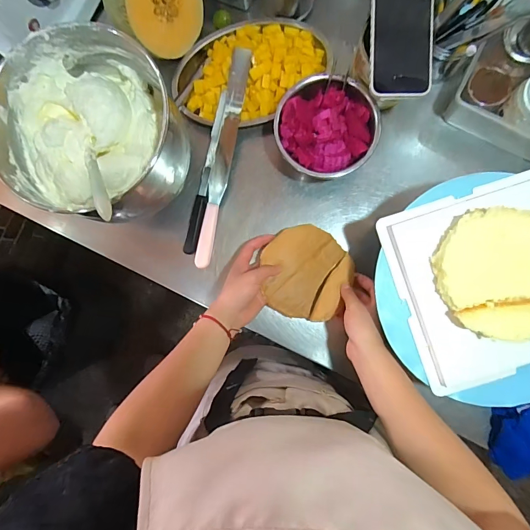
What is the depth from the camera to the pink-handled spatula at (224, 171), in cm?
61.1
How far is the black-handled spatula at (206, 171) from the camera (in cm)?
61.2
